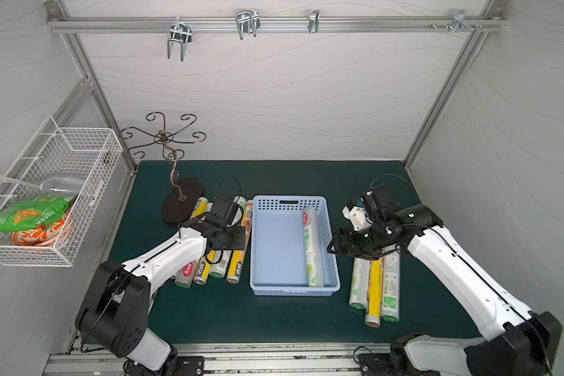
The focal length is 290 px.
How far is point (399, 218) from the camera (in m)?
0.543
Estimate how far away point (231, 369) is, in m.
0.757
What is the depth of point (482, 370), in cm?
44.1
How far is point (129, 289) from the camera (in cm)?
43.9
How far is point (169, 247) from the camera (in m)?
0.548
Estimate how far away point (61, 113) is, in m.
0.809
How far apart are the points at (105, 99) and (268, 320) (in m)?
0.903
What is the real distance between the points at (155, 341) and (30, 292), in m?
0.374
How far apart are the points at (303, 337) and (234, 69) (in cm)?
83.9
